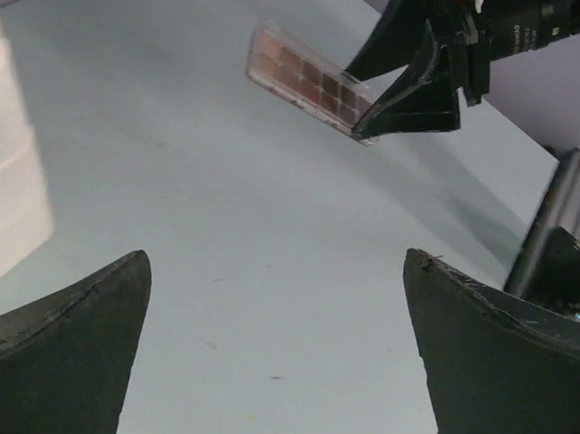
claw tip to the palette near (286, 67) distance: 216 mm.
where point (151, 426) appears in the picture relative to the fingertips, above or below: Below.
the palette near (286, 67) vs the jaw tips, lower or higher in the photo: Higher.
